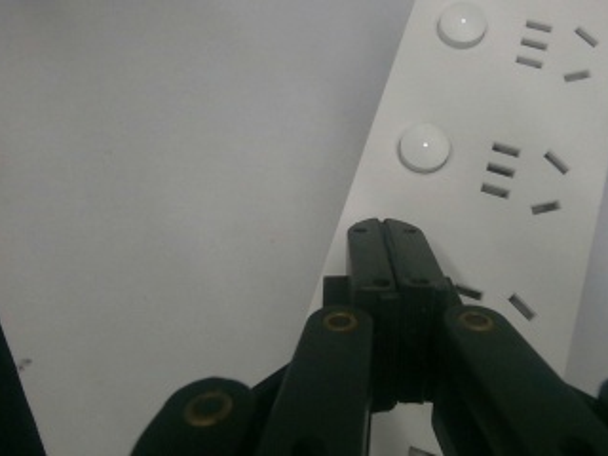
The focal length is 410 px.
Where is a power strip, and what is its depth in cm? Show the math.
Pixel: (483, 166)
Edges: (369, 138), (601, 187)
Apparent span = √((601 − 369)² + (187 − 138)²) = 237 px
Real span ≈ 6.6 cm
Distance from the camera = focal length × real span / apparent span = 410 × 6.6 / 237 = 11.4 cm
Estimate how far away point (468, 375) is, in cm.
5.9
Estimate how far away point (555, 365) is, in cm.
10.4
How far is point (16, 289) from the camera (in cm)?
14.7
